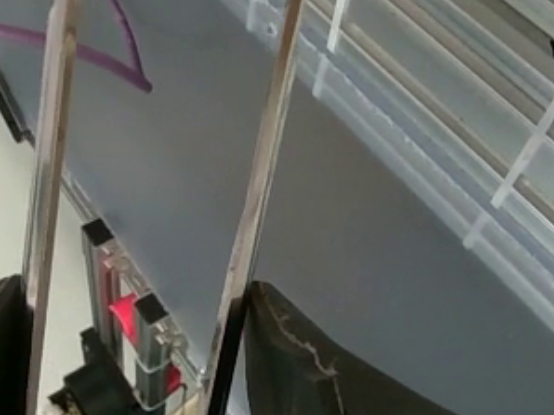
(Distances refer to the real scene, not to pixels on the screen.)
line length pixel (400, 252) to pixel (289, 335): 26 centimetres
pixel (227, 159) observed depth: 48 centimetres
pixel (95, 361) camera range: 99 centimetres
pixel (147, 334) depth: 76 centimetres
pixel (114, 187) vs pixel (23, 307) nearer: Pixel (23, 307)
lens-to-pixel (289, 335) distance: 11 centimetres
